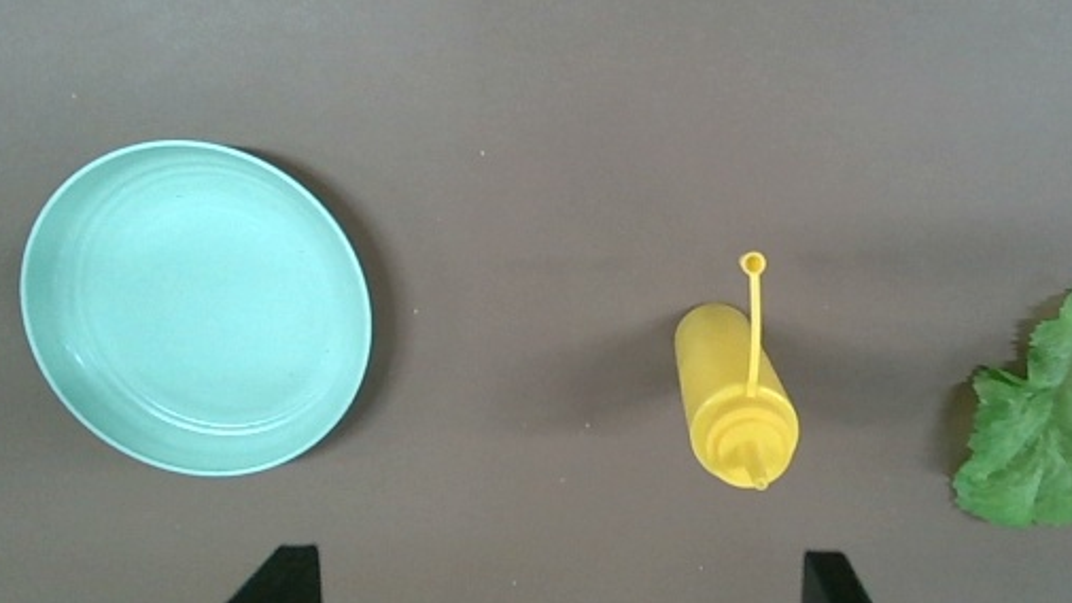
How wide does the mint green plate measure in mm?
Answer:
approx. 198 mm
